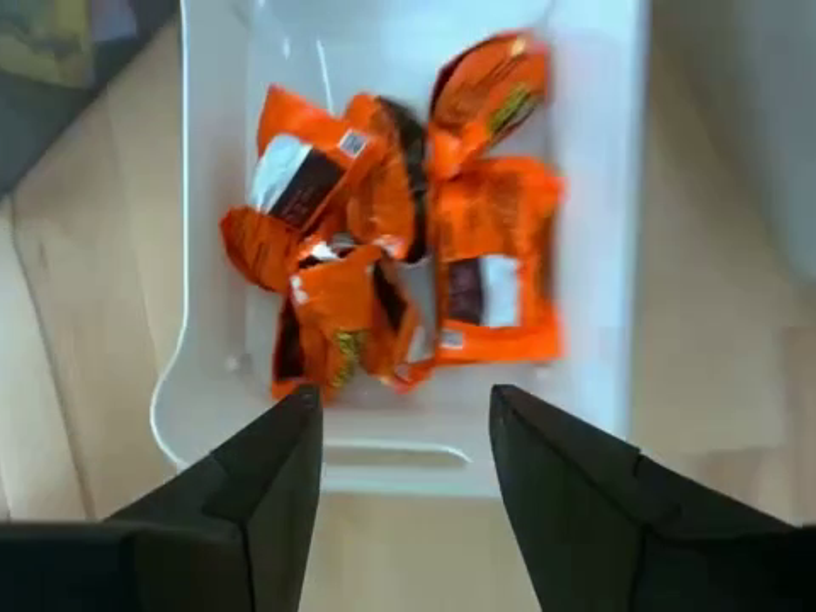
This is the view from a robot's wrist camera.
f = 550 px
With respect to the fingers, the white tray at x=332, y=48 is located on the left.
Projected onto the approach axis, the distance from the fingertips to the white tray comes to 152 millimetres.
Seen from the wrist camera, the white tray sits off the gripper axis vertically, at 80 millimetres up.
